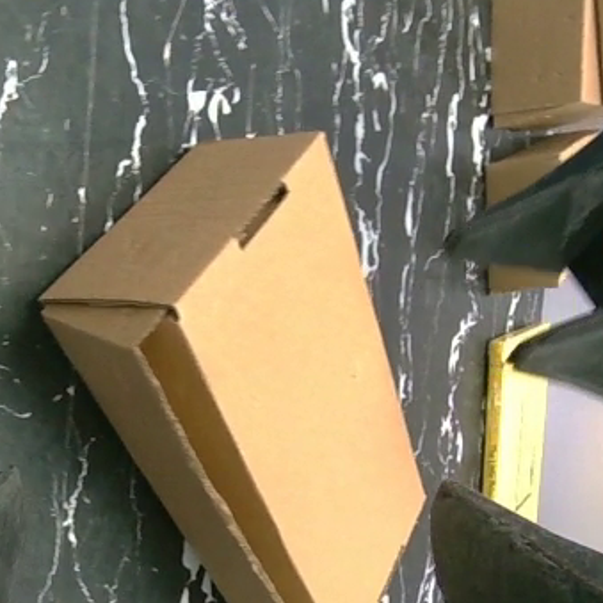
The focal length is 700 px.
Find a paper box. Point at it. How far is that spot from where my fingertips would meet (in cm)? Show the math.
Where the fingertips would meet: at (224, 493), depth: about 14.9 cm
Paper box: at (543, 16), depth: about 46.2 cm
Forward = object depth - fingertip depth = 46.2 - 14.9 = 31.3 cm
Right of the fingertips: about 21.0 cm
Down from the fingertips: about -27.9 cm
Distance = sqrt(forward^2 + right^2 + down^2) = sqrt(31.3^2 + 21.0^2 + (-27.9)^2) = 46.9 cm
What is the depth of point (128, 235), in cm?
20.6
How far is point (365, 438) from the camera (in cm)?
26.4
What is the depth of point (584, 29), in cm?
45.2
